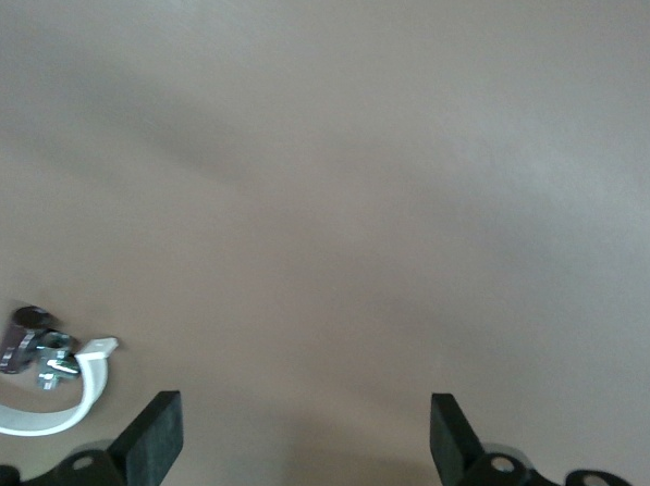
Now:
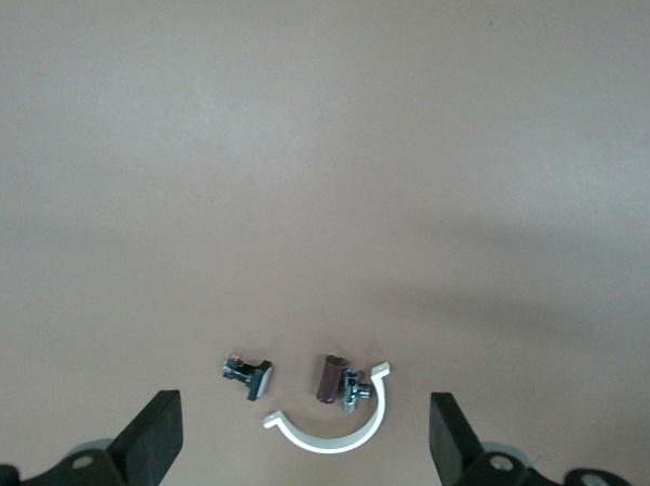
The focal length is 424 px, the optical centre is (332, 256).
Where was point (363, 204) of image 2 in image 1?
[112, 90]
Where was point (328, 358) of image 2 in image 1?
[21, 310]
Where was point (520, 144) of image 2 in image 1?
[396, 81]
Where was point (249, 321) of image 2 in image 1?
out of view
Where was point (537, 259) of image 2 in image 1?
[365, 266]
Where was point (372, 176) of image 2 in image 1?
[137, 45]
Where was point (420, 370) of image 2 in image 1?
[164, 361]
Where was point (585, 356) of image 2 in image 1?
[387, 402]
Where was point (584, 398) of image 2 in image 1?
[369, 447]
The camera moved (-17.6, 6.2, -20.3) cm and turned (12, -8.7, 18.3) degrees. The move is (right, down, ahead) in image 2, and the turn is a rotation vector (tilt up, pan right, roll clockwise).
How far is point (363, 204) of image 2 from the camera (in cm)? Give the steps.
Same point in image 1: (112, 90)
Lens distortion: small
Without the rotation = (112, 90) rotated by (-12, 8.7, -18.3) degrees = (172, 251)
Parallax in x = 172 - 363 = -191 px
Pixels from centre = 172 - 332 = -160 px
Depth = (focal length · move right - pixels from centre · move ahead) / parallax = (424 · (-17.6) - (-160) · (-20.3)) / (-191) = (-7462.4 - 3248) / (-191) = -10710.4 / (-191) = 56.1 cm
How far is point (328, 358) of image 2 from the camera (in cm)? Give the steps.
Same point in image 1: (21, 310)
Lens distortion: small
Without the rotation = (21, 310) rotated by (-12, 8.7, -18.3) degrees = (137, 479)
Parallax in x = 137 - 328 = -191 px
Pixels from centre = 137 - 332 = -195 px
Depth = (focal length · move right - pixels from centre · move ahead) / parallax = (424 · (-17.6) - (-195) · (-20.3)) / (-191) = (-7462.4 - 3958.5) / (-191) = -11420.9 / (-191) = 59.8 cm
